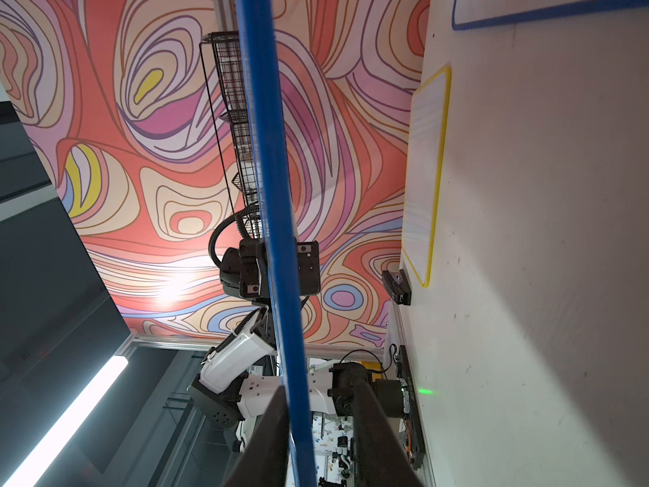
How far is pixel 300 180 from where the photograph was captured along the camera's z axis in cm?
66.0

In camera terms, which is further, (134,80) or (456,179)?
(134,80)

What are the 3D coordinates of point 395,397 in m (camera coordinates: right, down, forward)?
(0.134, 0.274, 0.519)

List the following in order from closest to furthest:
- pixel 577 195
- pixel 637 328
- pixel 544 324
pixel 637 328, pixel 577 195, pixel 544 324

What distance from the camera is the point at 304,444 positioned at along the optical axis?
0.256 feet

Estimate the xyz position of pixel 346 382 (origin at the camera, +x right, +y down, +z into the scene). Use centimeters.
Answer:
(4.1, 24.6, 51.9)

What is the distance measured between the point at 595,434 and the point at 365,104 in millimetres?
568

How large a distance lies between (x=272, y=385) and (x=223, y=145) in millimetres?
501

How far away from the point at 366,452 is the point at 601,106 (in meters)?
0.187

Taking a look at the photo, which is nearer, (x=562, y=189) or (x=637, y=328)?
(x=637, y=328)

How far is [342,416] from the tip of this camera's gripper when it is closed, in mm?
463

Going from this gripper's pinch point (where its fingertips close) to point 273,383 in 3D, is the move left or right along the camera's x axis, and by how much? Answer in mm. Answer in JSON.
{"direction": "left", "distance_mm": 96}

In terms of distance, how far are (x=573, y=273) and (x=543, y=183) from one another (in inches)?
2.31

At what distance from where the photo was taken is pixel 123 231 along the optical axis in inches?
30.89

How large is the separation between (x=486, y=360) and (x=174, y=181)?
74.1cm

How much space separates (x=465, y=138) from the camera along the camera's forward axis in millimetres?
302

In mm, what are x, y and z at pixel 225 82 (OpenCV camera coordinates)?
(-198, -300, 547)

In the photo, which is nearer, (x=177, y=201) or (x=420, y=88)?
(x=420, y=88)

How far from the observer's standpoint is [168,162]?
0.678 meters

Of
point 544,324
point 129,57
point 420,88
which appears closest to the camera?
point 544,324

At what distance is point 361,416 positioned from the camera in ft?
0.252

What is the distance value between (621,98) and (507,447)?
0.751 ft

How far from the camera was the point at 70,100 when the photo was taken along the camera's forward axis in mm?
630

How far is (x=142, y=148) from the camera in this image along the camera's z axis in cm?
66.7

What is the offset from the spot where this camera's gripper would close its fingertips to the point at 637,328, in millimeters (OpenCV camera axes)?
(137, -16, 25)

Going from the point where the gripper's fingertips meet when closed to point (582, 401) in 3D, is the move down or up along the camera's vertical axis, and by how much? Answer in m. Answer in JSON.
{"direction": "down", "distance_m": 0.029}

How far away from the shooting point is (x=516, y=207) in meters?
0.207
